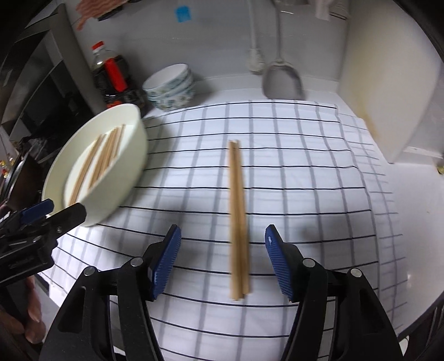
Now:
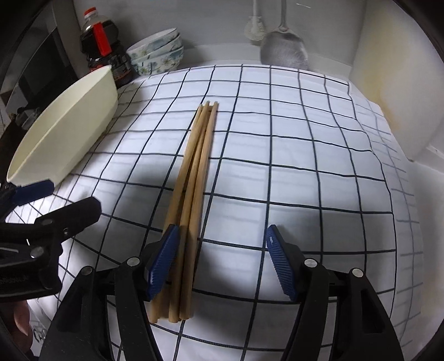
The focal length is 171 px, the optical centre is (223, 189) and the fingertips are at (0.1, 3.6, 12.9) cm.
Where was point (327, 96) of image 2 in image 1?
[320, 122]
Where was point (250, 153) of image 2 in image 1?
[269, 182]
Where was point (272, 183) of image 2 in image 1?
[286, 202]
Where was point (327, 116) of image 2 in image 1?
[320, 141]
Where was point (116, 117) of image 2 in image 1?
[150, 153]
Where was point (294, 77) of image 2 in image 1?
[293, 109]
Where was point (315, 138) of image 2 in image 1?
[312, 164]
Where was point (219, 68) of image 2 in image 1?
[231, 105]
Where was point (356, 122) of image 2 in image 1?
[343, 142]
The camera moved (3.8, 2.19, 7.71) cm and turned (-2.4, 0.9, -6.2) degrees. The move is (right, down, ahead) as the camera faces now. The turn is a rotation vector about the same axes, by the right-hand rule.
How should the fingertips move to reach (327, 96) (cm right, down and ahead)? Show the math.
Match in image 1: (320, 122)
Lens distortion: too large to triangulate
Depth by eye ≈ 20.1 cm
Right of the camera ≈ 16.4 cm
Down from the camera ≈ -14.4 cm
From the fingertips = (right, down, depth) − fingertips = (16.4, -14.4, 20.1) − (0.1, 3.6, 12.9) = (16.3, -18.0, 7.2) cm
Between the fingers? no
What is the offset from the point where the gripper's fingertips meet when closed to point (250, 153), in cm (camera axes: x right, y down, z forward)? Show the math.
Match in image 1: (269, 182)
Lens distortion: small
With the camera's turn undone = (269, 182) rotated by (2.4, -0.9, 6.2) degrees = (267, 180)
Shift in y = 180 − 153 = 27 px
Pixels from centre = 180 − 189 = -9 px
Depth = (focal length × move down − pixels from centre × move ahead) ÷ shift = (171 × 2.19 − (-9) × 7.71) ÷ 27 = (374.49 − (-69.39)) ÷ 27 = 443.88 ÷ 27 = 16.4 cm
Right of the camera = (x − centre x) × depth ÷ focal length = (250 − 223) × 16.4 ÷ 171 = 2.6 cm
Down from the camera = (y − centre y) × depth ÷ focal length = (153 − 189) × 16.4 ÷ 171 = -3.5 cm
From the fingertips = (right, down, depth) − fingertips = (2.6, -3.5, 16.4) − (0.1, 3.6, 12.9) = (2.5, -7.1, 3.5) cm
Between the fingers? no
